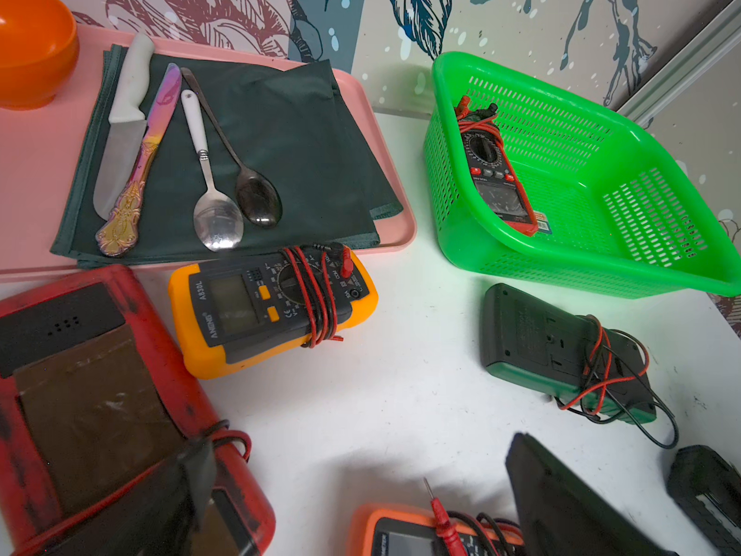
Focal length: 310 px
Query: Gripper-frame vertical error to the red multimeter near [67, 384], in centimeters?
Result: The gripper's vertical error to the red multimeter near [67, 384], expressed in its own frame, is 3.3 cm down.
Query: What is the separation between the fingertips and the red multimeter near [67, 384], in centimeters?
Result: The Euclidean distance from the gripper fingertips to the red multimeter near [67, 384] is 16.5 cm.
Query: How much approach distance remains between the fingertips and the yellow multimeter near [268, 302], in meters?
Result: Along where the gripper points, the separation between its tips and the yellow multimeter near [268, 302] is 0.116 m.
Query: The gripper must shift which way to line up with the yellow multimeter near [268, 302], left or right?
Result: The yellow multimeter near [268, 302] lies to the gripper's left.
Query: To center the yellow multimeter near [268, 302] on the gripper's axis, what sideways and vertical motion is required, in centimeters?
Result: To center the yellow multimeter near [268, 302] on the tool axis, the gripper moves 6.3 cm to the left and 2.4 cm down.
